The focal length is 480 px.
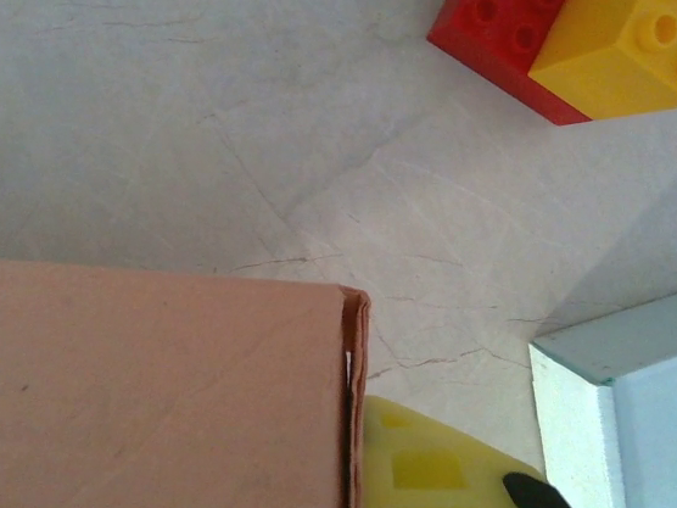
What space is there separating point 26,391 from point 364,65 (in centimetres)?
14.1

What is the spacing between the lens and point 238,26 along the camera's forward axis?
0.505ft

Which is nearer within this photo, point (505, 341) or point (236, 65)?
point (236, 65)

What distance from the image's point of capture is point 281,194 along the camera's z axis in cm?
16.6

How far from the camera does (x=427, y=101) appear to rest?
17.3cm

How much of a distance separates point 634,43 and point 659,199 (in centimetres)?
10.4

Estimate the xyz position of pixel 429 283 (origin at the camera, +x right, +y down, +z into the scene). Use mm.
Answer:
(35, 11, 185)

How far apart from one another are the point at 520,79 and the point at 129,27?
0.13 metres

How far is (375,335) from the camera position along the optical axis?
0.599 ft

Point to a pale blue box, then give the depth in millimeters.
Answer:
(666,412), 166 millimeters

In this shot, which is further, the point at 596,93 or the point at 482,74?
the point at 482,74

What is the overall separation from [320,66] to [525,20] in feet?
0.23

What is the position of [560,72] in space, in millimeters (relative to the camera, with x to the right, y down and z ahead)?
(69, -57, 148)

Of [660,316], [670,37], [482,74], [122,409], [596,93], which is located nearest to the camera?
[122,409]

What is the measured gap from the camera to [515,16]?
6.02 inches

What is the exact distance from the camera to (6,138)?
14.4 centimetres

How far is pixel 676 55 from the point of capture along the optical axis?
12.5 cm

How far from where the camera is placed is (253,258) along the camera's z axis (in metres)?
0.17
